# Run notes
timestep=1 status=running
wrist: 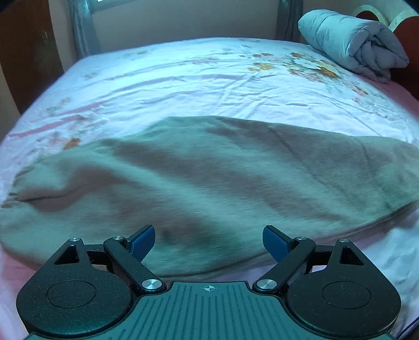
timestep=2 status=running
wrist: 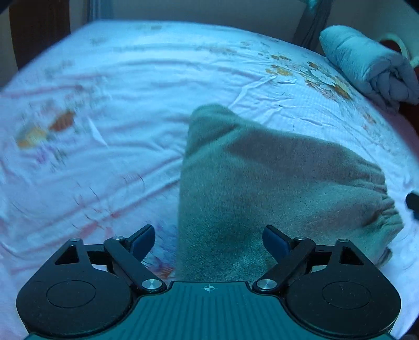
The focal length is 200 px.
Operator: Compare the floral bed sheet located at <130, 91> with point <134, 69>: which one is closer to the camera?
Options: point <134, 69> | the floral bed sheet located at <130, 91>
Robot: the floral bed sheet located at <130, 91>
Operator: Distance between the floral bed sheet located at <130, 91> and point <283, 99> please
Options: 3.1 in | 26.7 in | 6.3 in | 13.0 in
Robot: 13.0 in
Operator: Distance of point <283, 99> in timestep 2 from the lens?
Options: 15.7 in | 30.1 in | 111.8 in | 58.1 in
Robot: 15.7 in
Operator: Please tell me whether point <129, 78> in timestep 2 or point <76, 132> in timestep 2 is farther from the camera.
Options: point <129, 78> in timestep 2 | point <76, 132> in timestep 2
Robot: point <129, 78> in timestep 2
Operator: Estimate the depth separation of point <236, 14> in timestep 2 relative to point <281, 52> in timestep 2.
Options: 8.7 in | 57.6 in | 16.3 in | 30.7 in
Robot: 16.3 in
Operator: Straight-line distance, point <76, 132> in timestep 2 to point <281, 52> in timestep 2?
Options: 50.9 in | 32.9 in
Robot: 32.9 in
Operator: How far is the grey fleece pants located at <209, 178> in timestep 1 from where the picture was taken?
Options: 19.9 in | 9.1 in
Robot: 9.1 in
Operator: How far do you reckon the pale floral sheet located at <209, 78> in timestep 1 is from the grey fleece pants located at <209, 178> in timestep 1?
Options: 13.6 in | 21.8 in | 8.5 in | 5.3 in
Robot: 13.6 in
